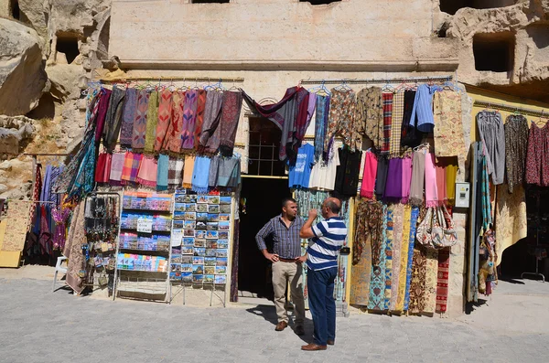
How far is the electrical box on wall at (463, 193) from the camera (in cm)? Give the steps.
Endpoints: (463, 182), (462, 208)
Actual size ≈ 40.0 cm
Size in pixels = √((463 − 462)² + (208 − 182)²) = 26 px
Focal length ≈ 440 px
Distance = focal length × actual size ÷ size in pixels = 440 × 40.0 ÷ 26 = 676.9 cm
